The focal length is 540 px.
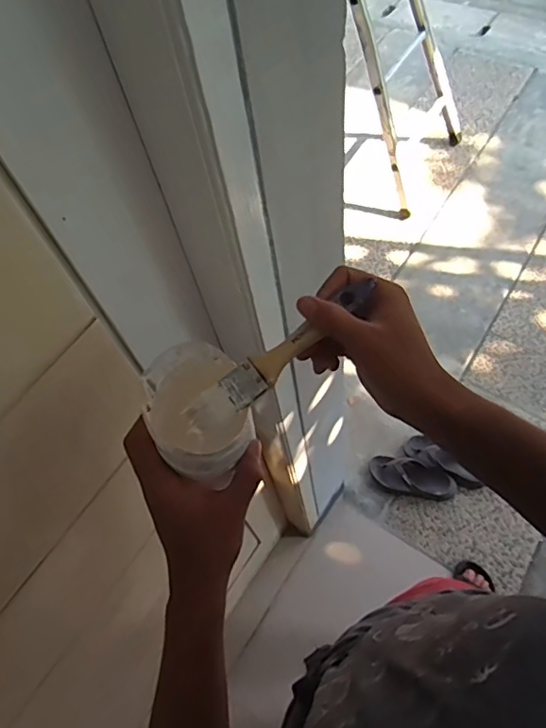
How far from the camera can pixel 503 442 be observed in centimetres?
43.3

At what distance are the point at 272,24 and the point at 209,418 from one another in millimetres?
287

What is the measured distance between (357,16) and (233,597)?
184.0cm

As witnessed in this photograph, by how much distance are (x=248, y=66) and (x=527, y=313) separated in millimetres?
1862

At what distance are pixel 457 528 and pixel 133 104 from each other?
5.086ft

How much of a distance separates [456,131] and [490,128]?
23.1cm

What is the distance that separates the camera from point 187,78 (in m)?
0.339

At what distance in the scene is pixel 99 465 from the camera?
2.028 ft

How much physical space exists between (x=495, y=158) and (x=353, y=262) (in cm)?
92.5

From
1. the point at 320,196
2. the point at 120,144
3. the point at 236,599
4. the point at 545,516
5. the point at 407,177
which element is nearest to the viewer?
the point at 120,144

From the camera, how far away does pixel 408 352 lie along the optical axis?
397 mm

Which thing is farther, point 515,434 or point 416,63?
point 416,63

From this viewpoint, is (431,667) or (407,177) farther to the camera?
(407,177)

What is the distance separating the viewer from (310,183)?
543 millimetres

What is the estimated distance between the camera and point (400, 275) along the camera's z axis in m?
2.081

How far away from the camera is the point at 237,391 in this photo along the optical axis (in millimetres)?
399

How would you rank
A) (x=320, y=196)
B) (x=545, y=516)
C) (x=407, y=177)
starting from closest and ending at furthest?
(x=545, y=516) → (x=320, y=196) → (x=407, y=177)

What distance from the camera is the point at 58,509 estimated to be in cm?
60.1

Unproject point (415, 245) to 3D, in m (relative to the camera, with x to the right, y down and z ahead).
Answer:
(0.587, -0.489, 2.183)

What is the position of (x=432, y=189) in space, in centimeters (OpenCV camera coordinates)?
(69.7, -76.6, 230.0)

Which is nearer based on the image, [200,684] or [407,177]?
[200,684]

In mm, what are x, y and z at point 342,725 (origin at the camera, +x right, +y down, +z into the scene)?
(41, 214, 330)

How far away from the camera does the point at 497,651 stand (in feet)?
0.977
